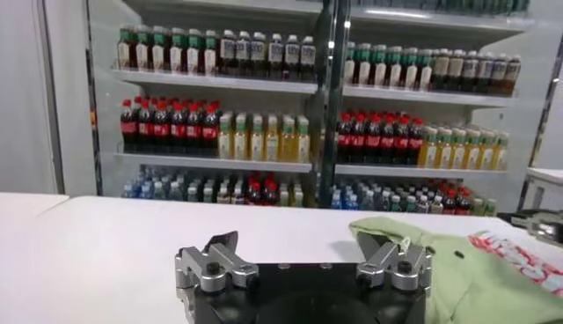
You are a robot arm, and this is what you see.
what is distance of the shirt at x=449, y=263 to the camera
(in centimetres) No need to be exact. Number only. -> 42
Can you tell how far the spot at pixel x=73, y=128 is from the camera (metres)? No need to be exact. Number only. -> 1.82
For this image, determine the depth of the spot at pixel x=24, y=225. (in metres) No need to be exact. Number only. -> 0.48
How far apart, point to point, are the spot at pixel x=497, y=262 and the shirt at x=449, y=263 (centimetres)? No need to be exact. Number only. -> 8
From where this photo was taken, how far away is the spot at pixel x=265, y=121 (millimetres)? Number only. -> 1336
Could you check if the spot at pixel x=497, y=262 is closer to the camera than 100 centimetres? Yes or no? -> Yes
